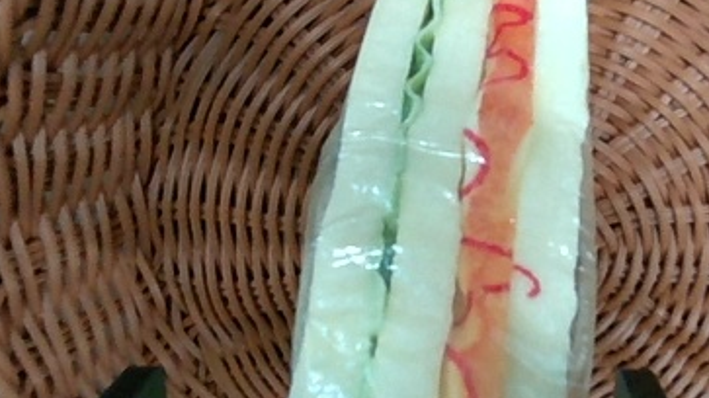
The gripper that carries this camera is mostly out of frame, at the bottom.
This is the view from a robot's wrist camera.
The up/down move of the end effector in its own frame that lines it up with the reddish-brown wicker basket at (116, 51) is 6.9 cm up.
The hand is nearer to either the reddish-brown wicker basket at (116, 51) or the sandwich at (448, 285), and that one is the sandwich.
